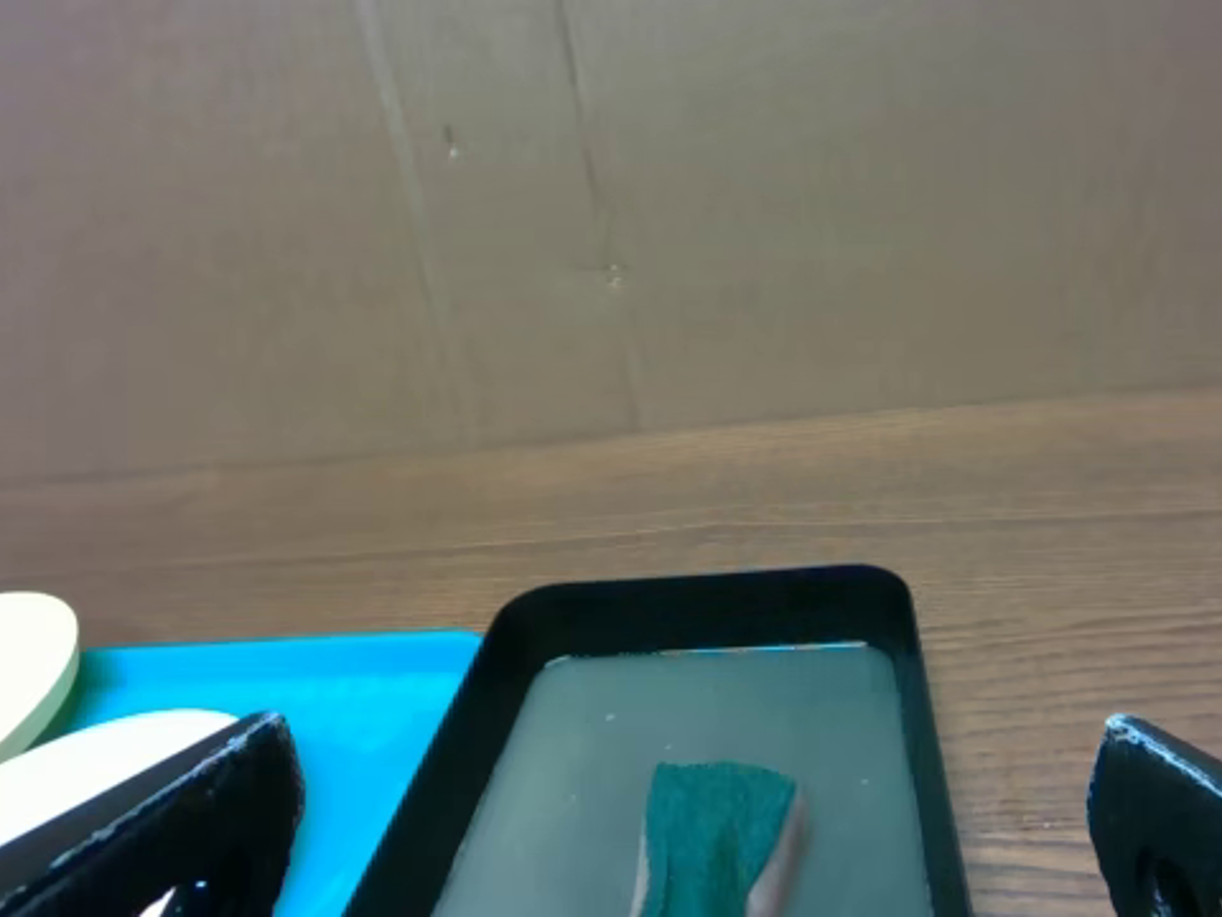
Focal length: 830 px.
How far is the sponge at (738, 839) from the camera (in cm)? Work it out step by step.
True size ≈ 5.4 cm
Edges: (642, 839), (803, 839)
Size in the image = 803 - 642 = 161 px
Distance from the camera = focal length · true size / size in the image = 830 · 5.4 / 161 = 27.8 cm
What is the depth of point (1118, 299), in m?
0.567
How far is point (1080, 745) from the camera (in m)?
0.315
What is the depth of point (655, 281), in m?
0.605
